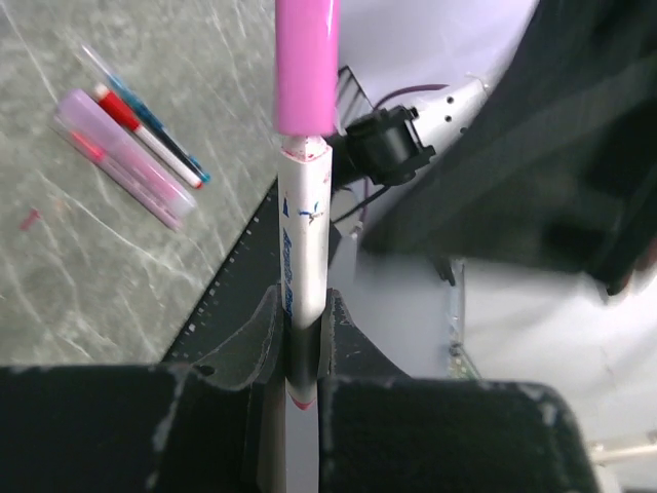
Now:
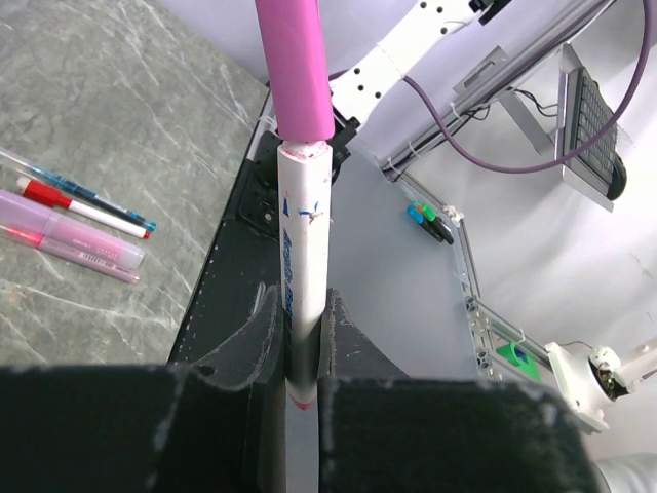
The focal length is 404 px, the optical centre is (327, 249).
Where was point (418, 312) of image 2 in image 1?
[410, 343]
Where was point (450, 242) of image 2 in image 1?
[451, 284]
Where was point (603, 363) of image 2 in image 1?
hidden
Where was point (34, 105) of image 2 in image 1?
[128, 13]
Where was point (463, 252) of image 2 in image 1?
[459, 296]
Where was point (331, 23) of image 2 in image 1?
[421, 37]
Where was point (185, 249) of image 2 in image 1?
[228, 211]
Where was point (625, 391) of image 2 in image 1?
hidden
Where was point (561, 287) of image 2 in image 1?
[527, 357]
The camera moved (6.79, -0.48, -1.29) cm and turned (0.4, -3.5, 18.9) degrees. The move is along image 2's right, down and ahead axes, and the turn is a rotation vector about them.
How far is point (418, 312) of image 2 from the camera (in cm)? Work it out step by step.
Same point in image 1: (410, 343)
Lens distortion: small
Without the rotation = (410, 343) rotated by (-0.4, 3.5, -18.9) degrees = (463, 311)
Shift in x = 463 - 418 = 45 px
Pixels from centre = 463 - 327 = 136 px
Depth = (focal length · move right - pixels from centre · move ahead) / shift = (404 · 6.79 - 136 · (-1.29)) / 45 = (2743.16 - (-175.44)) / 45 = 2918.6 / 45 = 64.9 cm
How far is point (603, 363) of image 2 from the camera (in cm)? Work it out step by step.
Same point in image 1: hidden, so can't triangulate
Estimated depth ≈ 80.2 cm
